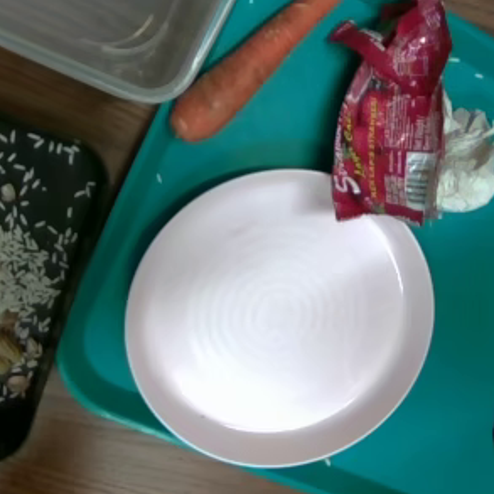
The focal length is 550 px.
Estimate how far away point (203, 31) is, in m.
0.294
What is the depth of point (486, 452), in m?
0.385
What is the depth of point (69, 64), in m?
0.301
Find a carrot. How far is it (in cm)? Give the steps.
Pixel: (223, 90)
Endpoints: (246, 38), (276, 68)
Size in pixels = √((276 - 246)² + (68 - 38)²) = 42 px
Physical size ≈ 2.3 cm
Distance = focal length × physical size / size in pixels = 550 × 2.3 / 42 = 30.1 cm
